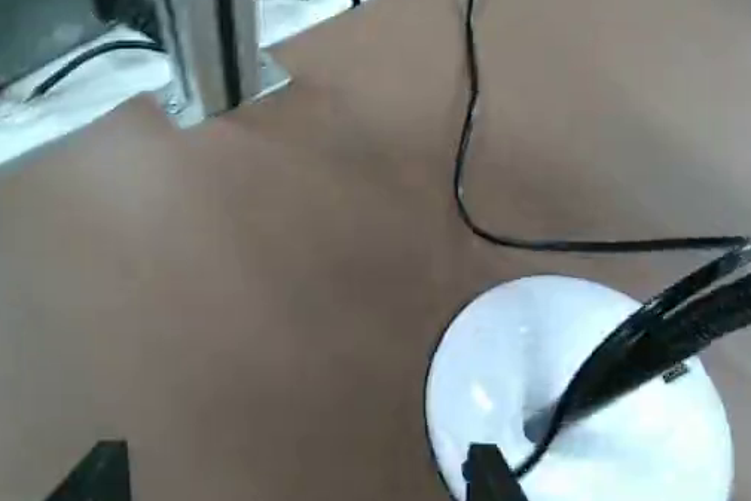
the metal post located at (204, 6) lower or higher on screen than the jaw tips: higher
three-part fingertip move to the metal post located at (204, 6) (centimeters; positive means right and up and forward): -6, +16, +14
